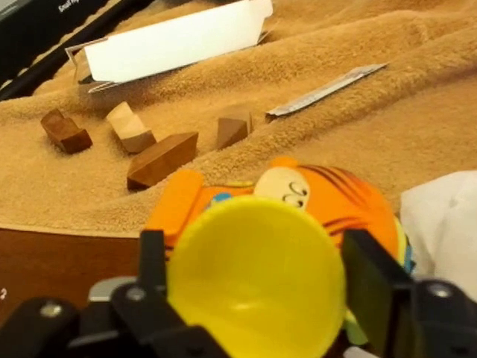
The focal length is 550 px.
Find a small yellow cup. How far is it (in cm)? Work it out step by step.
Position in the image: (254, 268)
Endpoints: (194, 222), (332, 341)
Apparent span = sqrt((332 - 194)**2 + (341 - 222)**2) = 182 px
Actual span ~ 5.2 cm
Depth = focal length * actual span / apparent span = 550 * 5.2 / 182 = 15.7 cm
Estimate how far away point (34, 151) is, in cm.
53.1
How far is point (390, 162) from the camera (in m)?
0.326
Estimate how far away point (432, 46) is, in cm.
36.2
